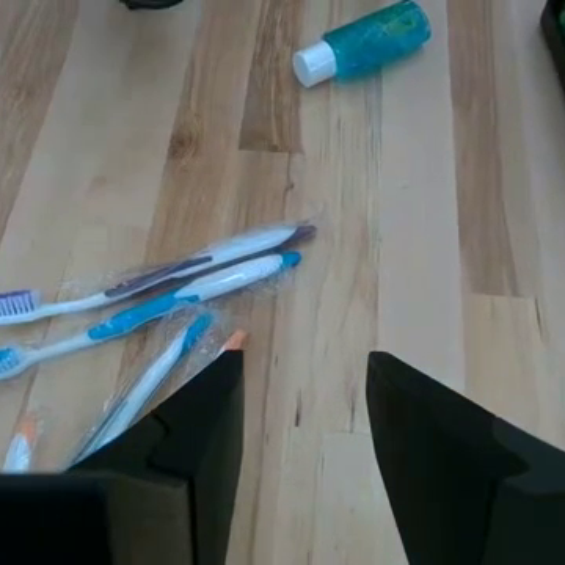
Sideways and up-down adjustment to point the claw at the bottle @ (385, 36)? Measure in millimeters. No need to be exact. Digits only. Positive means right and up.
=> 71, 90
How far is the white-and-blue toothbrush @ (0, 363) from the end effector fingertips? Measure in millimeters. No need to be exact. Digits only.
=> 201
I need the approach-axis distance from the fingertips to the bottle @ (385, 36). Measure in millimeters. No need to be exact. Digits only.
=> 263
